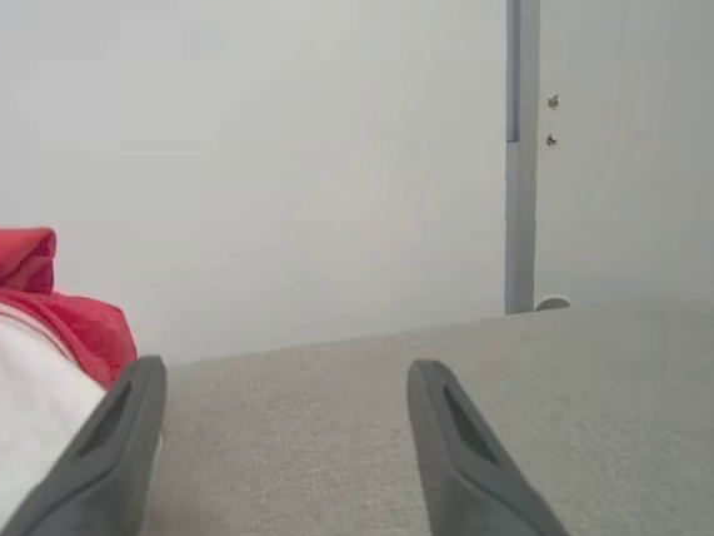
(1) How far does the pale wall at (105, 9) lie from the point of view of this shot in meters? A rough figure will do.
Solution: 0.50 m.
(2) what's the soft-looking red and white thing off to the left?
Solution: some kind of fabric
(3) In the actual world, the pale wall at (105, 9) is how far from the surface at (221, 474) in meters? A rough figure will do.
Solution: 0.40 m.
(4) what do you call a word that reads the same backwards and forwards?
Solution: it's called a palindrome.
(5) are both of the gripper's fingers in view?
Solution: yes, both are visible
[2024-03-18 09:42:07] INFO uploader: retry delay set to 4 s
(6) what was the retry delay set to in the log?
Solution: the retry delay was set to 4 s.
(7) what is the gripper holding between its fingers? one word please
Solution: nothing
(8) What's the range from the camera to the surface at (358, 173) in meters? A rough figure will do.
Solution: 0.59 m.
